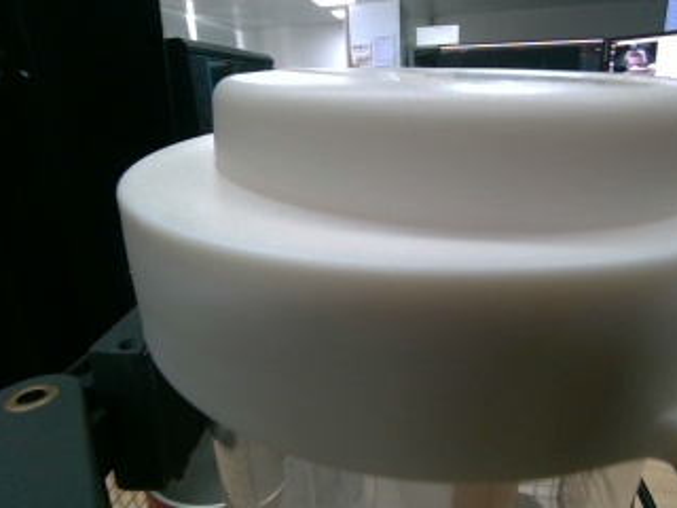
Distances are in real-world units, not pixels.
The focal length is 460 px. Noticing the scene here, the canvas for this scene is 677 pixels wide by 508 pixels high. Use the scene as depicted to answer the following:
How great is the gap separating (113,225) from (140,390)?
60.09 inches

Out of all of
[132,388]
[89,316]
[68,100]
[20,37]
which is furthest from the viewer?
[89,316]

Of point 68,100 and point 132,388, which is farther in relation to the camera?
point 68,100

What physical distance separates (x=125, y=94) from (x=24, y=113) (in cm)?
24.8

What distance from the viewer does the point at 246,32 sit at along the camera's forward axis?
375.9 centimetres

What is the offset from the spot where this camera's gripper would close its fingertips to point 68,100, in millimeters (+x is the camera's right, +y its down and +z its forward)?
(-756, -429, 1205)

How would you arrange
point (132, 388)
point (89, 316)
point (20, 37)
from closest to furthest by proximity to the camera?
point (132, 388) → point (20, 37) → point (89, 316)

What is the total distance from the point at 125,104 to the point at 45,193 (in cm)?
33.6

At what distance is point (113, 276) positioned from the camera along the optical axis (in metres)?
1.480

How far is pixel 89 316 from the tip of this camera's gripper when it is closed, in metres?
1.582

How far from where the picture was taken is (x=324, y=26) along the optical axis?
3988mm

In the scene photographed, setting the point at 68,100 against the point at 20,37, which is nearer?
the point at 20,37

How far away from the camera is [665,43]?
1528 millimetres

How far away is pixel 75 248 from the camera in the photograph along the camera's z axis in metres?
1.388

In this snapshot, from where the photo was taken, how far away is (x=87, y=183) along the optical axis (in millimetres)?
1384

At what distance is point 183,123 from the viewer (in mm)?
1394

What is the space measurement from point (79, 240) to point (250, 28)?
9.748ft

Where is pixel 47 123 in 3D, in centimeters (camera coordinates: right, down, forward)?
(-76.2, -34.3, 126.4)

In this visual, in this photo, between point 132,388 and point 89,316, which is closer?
point 132,388

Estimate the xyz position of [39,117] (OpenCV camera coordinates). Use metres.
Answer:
(-0.777, -0.356, 1.253)

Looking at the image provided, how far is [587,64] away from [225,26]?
2.851m

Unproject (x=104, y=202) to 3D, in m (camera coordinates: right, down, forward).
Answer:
(-0.696, -0.155, 1.428)

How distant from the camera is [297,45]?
12.962 feet

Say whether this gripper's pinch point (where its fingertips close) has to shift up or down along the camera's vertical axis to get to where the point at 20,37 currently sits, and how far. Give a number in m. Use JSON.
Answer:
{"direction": "up", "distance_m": 0.536}

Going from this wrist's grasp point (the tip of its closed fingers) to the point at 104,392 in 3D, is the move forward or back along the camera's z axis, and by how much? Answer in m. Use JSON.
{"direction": "back", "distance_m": 0.029}

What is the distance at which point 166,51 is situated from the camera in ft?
4.305

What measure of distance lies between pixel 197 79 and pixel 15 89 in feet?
1.469
